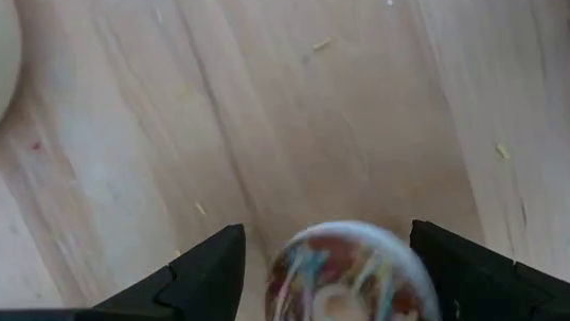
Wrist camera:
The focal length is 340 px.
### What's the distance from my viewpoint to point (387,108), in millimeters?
It's roughly 110 mm from the lens.

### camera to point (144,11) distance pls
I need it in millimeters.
Point (144,11) sits about 108 mm away.

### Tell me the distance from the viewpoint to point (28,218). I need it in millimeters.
Point (28,218) sits about 116 mm away.

